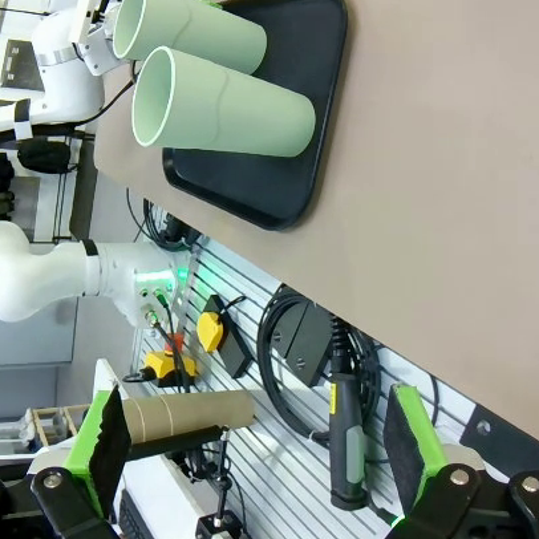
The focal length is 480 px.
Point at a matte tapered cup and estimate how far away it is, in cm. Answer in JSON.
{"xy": [193, 102], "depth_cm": 36.6}
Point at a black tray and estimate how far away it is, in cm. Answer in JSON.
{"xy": [263, 189], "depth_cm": 52.4}
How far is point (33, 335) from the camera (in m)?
4.258
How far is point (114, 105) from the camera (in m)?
0.942
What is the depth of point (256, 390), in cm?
77.3
